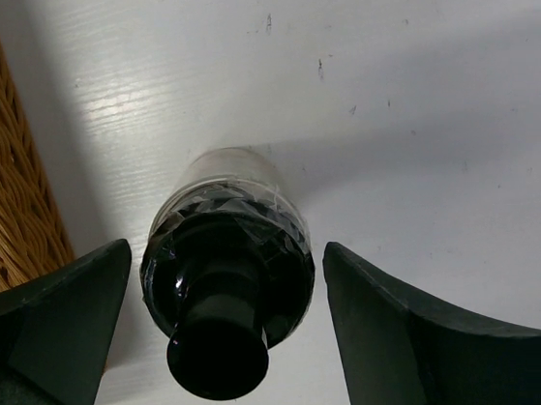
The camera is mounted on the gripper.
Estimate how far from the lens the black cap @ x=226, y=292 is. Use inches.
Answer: Around 3.8 in.
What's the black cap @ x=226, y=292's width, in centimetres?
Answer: Close to 5.2 cm.
